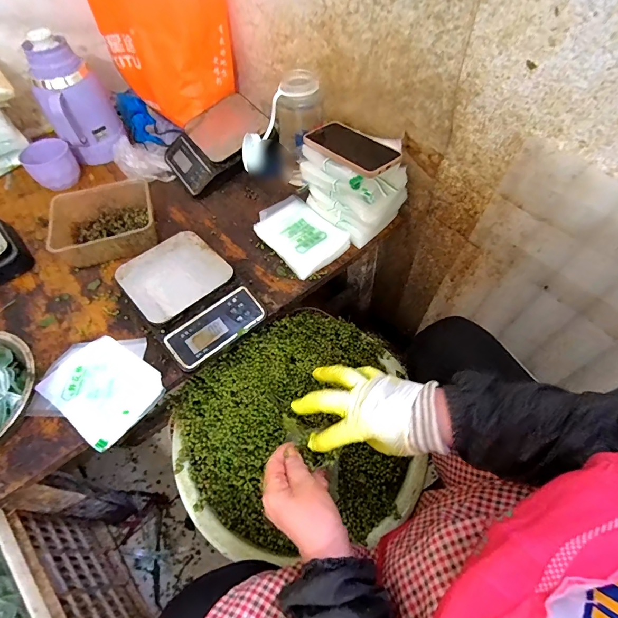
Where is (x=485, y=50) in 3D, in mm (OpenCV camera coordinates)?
(212, -311, 434)

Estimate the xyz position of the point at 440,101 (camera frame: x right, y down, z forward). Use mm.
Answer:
(188, -295, 512)

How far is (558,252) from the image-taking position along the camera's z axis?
0.497 meters

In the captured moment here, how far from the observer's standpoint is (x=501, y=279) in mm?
600

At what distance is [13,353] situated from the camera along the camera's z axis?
496mm

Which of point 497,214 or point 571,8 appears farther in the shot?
point 497,214

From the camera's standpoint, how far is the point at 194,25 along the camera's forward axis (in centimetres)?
68.8

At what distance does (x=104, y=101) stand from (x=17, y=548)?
807 millimetres

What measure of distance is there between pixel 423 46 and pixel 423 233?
299 millimetres

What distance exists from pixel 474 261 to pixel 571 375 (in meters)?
0.248

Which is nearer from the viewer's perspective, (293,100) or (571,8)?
(571,8)

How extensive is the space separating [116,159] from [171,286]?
1.250ft

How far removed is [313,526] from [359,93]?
2.092 feet

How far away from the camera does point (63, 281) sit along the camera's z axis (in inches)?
24.21

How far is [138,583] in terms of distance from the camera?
72.4 cm

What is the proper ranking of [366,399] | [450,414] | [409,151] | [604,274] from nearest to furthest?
[450,414], [366,399], [604,274], [409,151]

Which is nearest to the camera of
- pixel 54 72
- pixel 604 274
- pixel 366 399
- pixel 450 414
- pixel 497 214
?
pixel 450 414

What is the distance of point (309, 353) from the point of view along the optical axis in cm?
59.0

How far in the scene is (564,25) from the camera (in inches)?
14.45

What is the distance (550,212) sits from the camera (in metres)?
0.474

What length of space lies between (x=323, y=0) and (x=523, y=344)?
0.658 meters

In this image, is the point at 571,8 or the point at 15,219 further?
the point at 15,219

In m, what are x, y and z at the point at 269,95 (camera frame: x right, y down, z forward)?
(-0.087, -0.465, 0.786)
